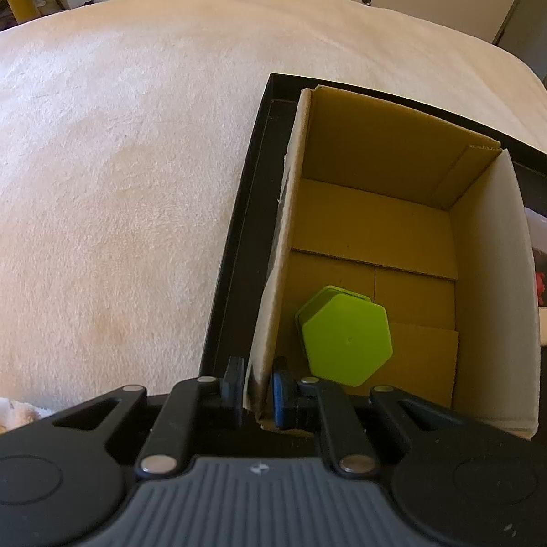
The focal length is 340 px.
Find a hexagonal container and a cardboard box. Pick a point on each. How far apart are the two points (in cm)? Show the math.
Hexagonal container: at (343, 329), depth ≈ 17.5 cm
Cardboard box: at (401, 208), depth ≈ 26.6 cm
Offset in the image plane ≈ 11.7 cm
Depth offset = 26.6 - 17.5 = 9.1 cm
Distance = sqrt(offset in the image plane^2 + depth offset^2) = sqrt(11.7^2 + 9.1^2) = 14.8 cm
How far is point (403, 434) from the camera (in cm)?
6.6
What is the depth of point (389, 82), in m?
0.344
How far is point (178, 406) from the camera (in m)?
0.081
